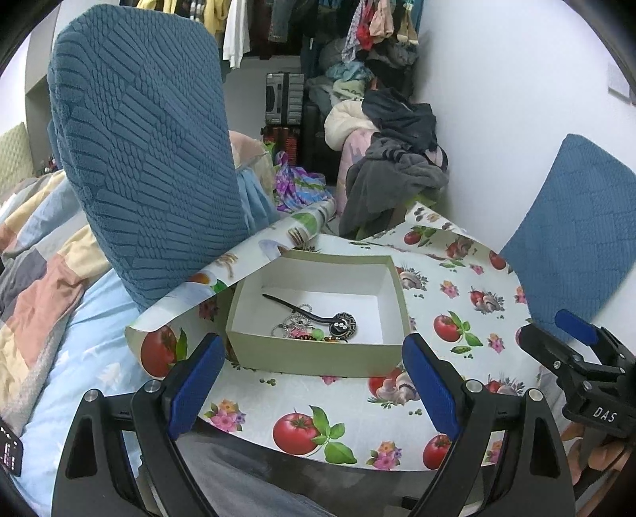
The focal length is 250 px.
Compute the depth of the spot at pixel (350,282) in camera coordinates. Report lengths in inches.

17.9 inches

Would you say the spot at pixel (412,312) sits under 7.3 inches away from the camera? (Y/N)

N

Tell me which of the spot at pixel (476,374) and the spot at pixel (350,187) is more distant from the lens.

the spot at pixel (350,187)

